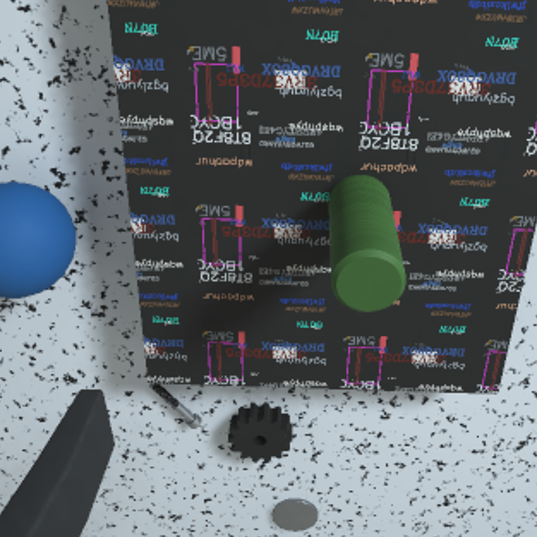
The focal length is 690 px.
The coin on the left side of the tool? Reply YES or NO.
YES
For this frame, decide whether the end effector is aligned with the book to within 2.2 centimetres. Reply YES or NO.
NO
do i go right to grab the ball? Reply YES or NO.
NO
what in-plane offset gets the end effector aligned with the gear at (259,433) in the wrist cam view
To aim the arm at the gear at (259,433), jog it 4.0 centimetres to the left and 14.2 centimetres down.
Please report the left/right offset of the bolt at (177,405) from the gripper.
The horizontal offset in the image from the tool tip to the bolt at (177,405) is 7.7 centimetres to the left.
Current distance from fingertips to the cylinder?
From the fingertips, the distance to the cylinder comes to 7.3 centimetres.
